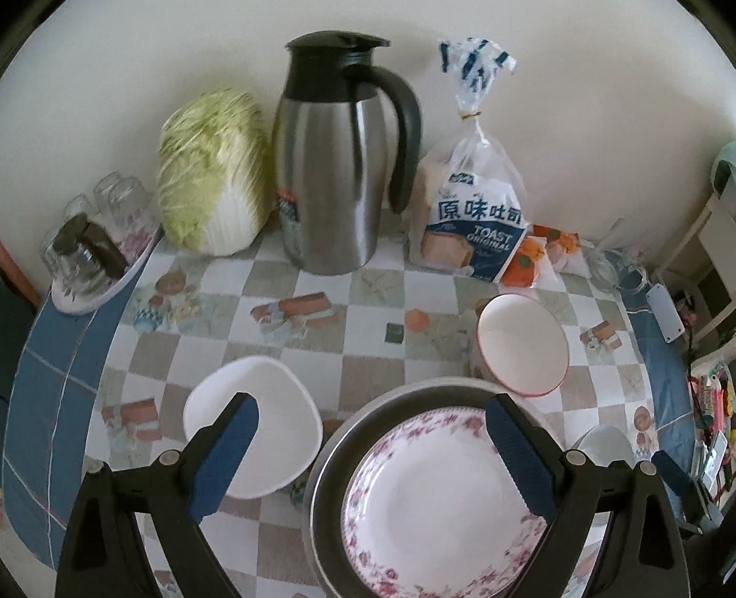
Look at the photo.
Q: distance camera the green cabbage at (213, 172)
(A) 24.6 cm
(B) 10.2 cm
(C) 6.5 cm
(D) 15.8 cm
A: A
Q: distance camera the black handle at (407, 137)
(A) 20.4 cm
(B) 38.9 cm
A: A
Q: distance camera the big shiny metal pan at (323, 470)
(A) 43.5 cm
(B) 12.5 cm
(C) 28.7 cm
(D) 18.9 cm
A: D
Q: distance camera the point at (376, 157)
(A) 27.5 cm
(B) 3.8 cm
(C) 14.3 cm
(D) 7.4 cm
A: A
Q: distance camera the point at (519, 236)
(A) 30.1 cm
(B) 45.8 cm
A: A
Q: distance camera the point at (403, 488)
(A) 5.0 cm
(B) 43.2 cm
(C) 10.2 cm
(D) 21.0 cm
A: D
